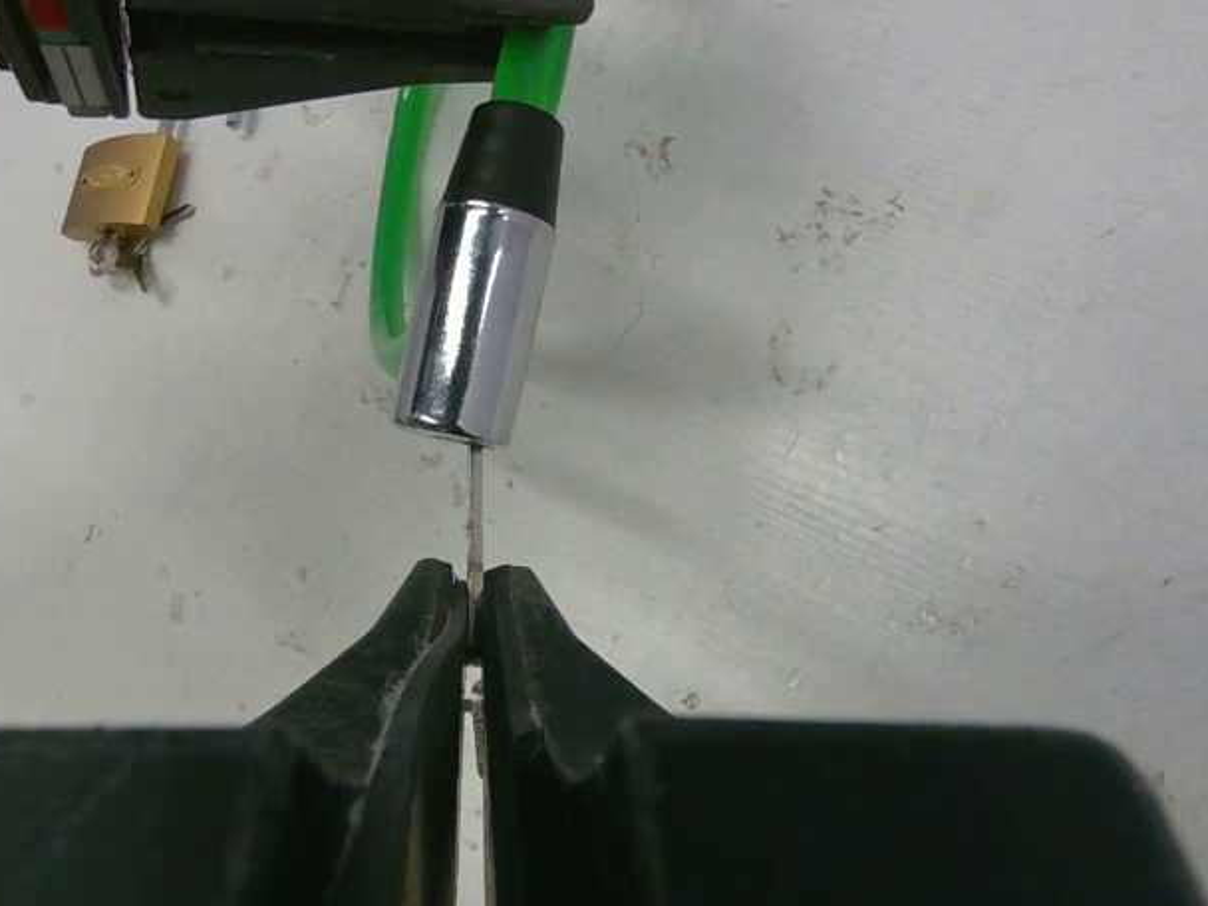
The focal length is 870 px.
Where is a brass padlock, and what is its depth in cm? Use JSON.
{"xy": [126, 177], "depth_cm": 38.8}
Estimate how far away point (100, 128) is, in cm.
42.5
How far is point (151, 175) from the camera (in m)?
0.38
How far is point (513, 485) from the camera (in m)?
0.30
